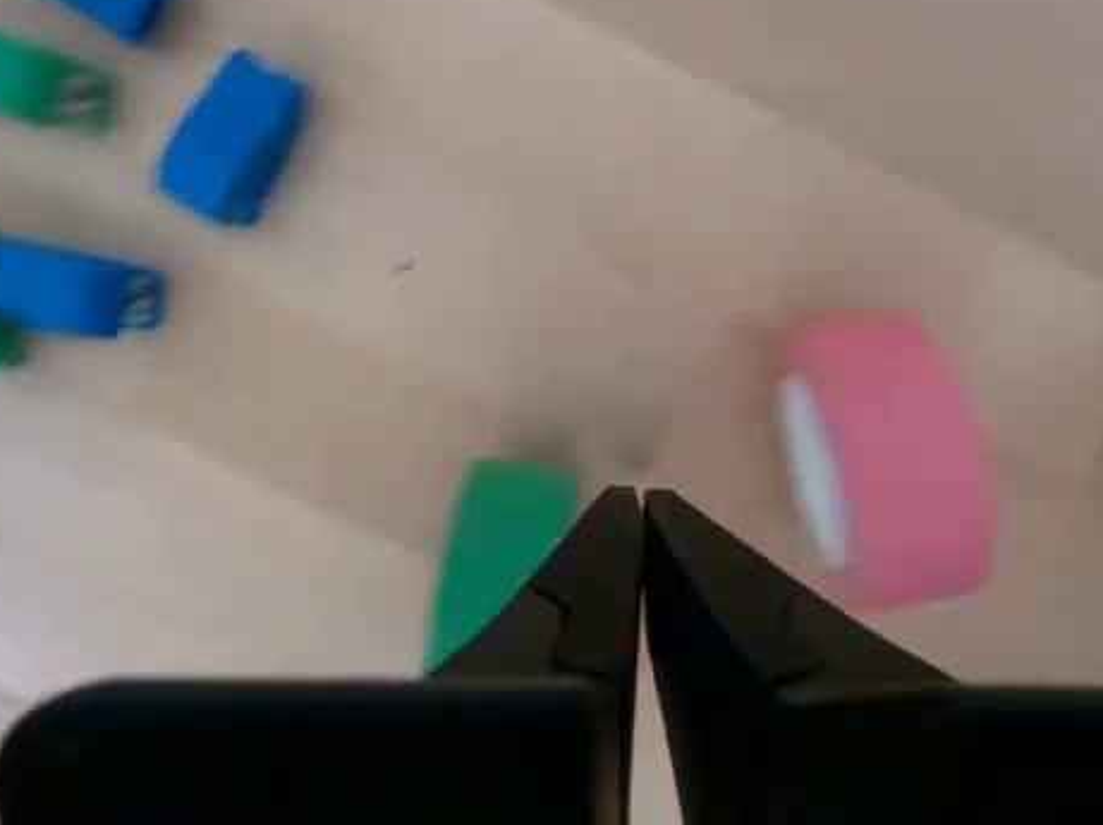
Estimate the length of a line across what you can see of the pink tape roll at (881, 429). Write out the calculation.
True size ≈ 5.7 cm
Edges: (859, 316), (916, 602)
Size in the image = √((916 - 859)² + (602 - 316)²) = 292 px
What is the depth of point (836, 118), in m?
0.185
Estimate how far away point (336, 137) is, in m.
0.190
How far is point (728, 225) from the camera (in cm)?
19.0
